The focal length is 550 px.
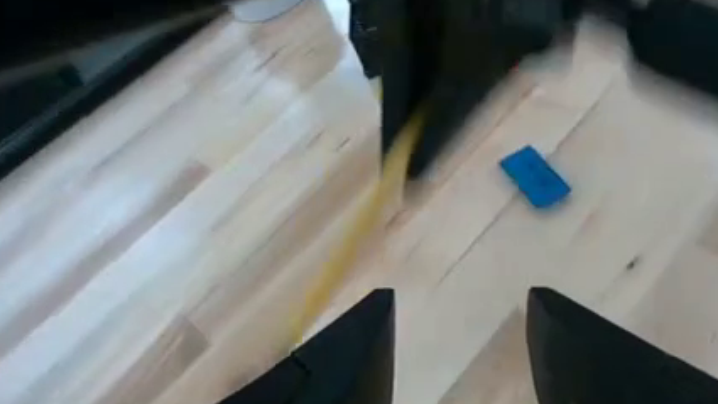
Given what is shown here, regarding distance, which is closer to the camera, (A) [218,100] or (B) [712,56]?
(B) [712,56]

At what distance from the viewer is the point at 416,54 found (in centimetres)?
18.3

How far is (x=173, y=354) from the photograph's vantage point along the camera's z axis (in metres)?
0.327

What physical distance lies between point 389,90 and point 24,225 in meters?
0.414

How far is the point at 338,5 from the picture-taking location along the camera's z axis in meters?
0.541

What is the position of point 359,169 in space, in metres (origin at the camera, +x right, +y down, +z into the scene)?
(0.001, -0.021, 0.371)

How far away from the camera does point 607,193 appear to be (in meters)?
0.282

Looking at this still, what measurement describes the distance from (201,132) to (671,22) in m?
0.402

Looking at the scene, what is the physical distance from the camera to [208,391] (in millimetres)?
299

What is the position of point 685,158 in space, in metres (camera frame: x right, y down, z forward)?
(0.176, -0.024, 0.278)

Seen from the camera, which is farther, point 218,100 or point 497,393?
point 218,100

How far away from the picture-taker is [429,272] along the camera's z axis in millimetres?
294

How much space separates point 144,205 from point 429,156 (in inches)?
12.09

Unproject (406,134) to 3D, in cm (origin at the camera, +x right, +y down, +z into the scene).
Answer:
(1.8, -2.4, 19.9)

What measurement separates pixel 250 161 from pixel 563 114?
0.752ft

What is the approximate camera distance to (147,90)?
56.8 centimetres

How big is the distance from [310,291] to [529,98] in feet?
0.617

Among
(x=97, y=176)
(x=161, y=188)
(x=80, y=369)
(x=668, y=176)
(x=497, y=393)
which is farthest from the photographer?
(x=97, y=176)

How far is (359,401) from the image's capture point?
71 millimetres

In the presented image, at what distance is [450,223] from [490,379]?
97mm

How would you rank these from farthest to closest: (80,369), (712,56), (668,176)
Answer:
(80,369), (668,176), (712,56)

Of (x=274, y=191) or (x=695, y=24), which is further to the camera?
(x=274, y=191)

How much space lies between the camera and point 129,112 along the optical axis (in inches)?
21.74
